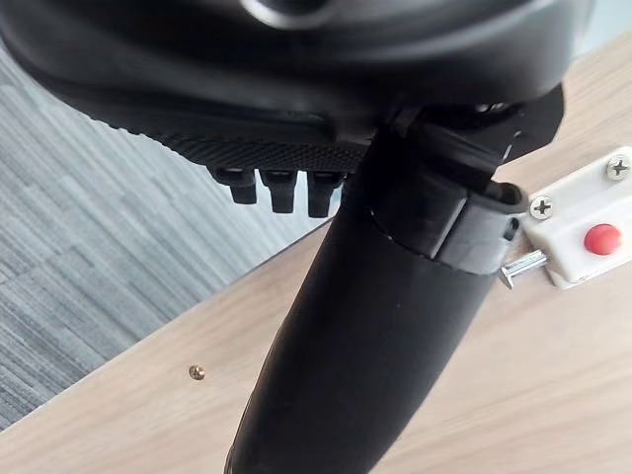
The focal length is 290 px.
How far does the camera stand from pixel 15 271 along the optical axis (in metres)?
0.642

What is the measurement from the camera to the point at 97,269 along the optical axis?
79.0cm

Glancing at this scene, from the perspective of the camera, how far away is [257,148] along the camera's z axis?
66mm

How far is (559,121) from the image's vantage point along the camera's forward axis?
0.063m

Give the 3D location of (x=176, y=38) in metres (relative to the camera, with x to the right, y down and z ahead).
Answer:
(-0.016, -0.023, 0.032)

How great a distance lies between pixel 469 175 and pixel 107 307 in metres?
0.943

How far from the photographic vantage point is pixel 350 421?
0.156ft

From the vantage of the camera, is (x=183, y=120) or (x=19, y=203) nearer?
(x=183, y=120)

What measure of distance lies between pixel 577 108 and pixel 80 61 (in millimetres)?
111

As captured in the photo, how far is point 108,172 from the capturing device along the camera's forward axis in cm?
98.2

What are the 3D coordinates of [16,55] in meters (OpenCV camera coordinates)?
(-0.038, -0.024, 0.034)

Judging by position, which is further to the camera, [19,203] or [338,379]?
[19,203]

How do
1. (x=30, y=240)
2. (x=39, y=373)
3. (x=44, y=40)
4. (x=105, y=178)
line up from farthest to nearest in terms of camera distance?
(x=105, y=178), (x=30, y=240), (x=39, y=373), (x=44, y=40)

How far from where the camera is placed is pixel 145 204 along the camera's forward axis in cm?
104.9

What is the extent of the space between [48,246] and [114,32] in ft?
3.135

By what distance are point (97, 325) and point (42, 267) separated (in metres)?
0.181

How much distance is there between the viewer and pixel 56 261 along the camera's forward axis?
721 millimetres

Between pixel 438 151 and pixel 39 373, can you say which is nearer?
pixel 438 151

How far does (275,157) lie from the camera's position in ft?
0.230

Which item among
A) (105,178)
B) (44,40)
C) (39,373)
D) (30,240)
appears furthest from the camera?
(105,178)

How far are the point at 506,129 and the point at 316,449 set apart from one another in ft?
0.194

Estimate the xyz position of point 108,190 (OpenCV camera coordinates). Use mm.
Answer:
(-699, -198, 945)
